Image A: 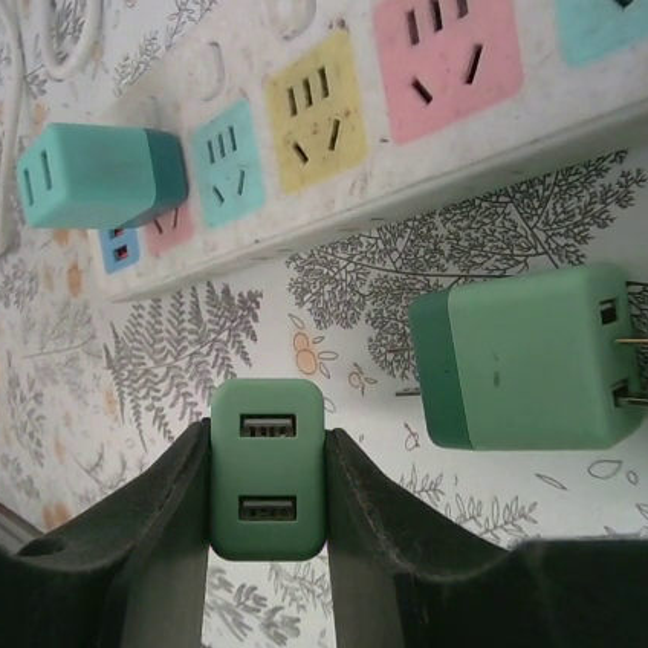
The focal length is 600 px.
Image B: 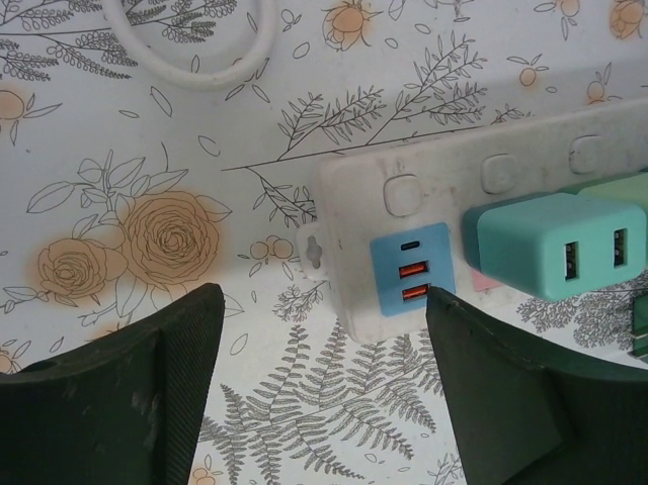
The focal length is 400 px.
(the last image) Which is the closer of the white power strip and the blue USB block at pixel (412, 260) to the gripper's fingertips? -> the blue USB block
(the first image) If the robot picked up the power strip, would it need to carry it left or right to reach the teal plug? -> left
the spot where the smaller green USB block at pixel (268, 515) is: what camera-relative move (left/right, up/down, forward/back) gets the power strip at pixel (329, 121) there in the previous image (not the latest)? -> left: 2 cm, then down: 10 cm, then back: 3 cm
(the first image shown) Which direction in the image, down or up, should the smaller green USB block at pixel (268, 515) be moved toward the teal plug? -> up
